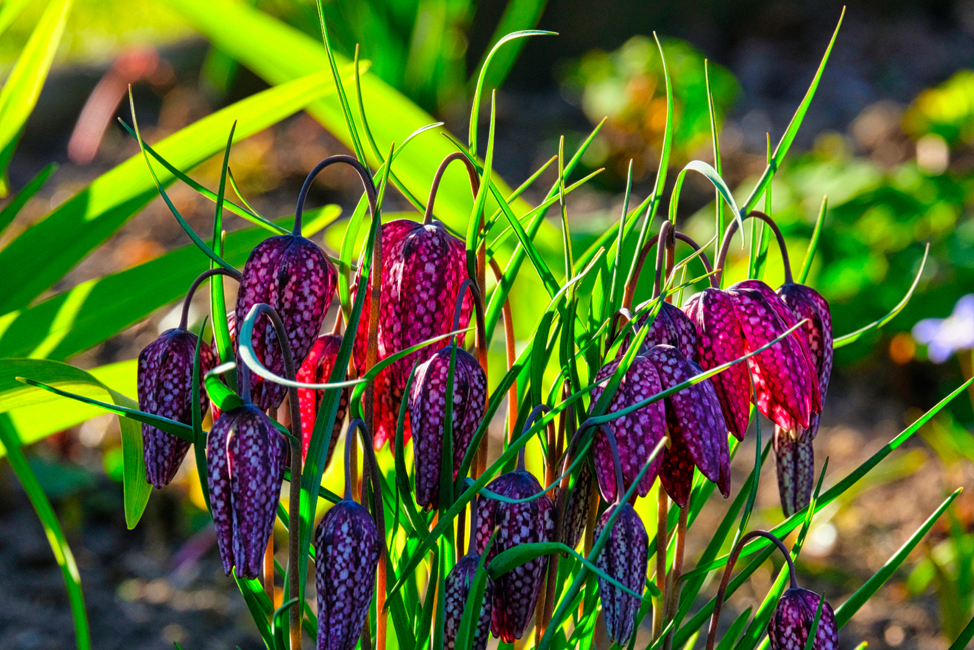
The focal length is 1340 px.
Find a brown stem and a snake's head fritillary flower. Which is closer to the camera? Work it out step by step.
Brown stem: pixel (510, 352), depth ≈ 30.8 cm
Snake's head fritillary flower: pixel (243, 485), depth ≈ 25.4 cm
Compare the depths: 25.4 < 30.8
Closer: snake's head fritillary flower
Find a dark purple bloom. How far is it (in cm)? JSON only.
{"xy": [413, 301], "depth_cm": 27.7}
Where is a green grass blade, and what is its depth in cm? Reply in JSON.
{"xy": [791, 127], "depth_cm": 29.0}
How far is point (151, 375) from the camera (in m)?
0.28
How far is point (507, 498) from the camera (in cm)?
26.6
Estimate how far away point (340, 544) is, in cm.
26.3
